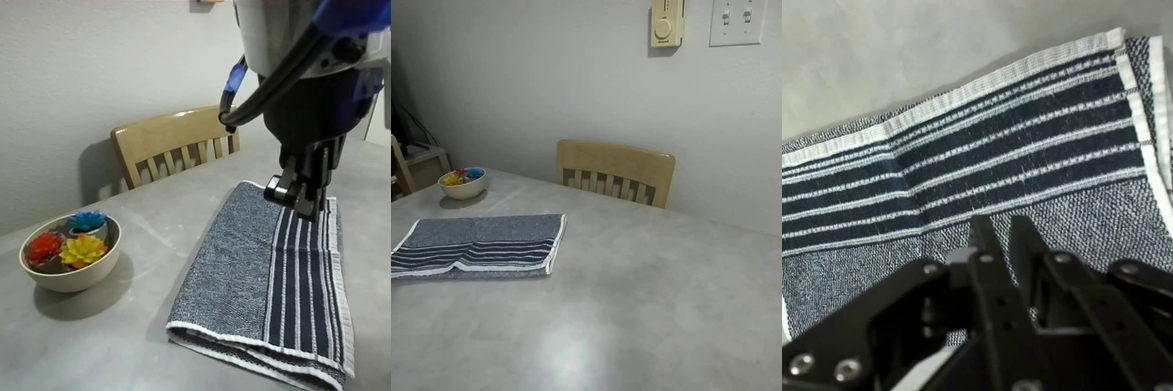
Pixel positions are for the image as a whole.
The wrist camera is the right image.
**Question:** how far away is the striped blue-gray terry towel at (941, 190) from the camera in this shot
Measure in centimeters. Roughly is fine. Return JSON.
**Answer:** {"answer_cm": 37}

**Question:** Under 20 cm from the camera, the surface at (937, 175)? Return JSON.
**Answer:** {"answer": false}

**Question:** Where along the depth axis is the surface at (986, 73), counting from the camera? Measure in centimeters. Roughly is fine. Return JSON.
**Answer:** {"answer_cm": 34}

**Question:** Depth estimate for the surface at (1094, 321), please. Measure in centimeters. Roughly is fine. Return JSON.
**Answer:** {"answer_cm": 9}

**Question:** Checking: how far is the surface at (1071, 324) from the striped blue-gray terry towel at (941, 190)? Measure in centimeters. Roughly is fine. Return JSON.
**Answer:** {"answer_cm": 27}

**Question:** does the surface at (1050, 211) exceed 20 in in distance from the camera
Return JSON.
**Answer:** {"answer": false}

